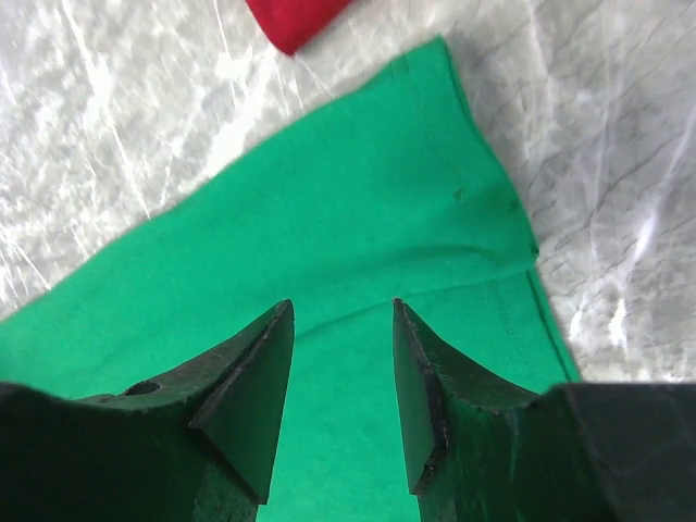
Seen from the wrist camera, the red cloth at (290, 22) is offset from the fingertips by 0.02 meters left.
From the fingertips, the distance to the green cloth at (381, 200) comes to 0.07 meters.
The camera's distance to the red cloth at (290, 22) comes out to 0.17 meters.
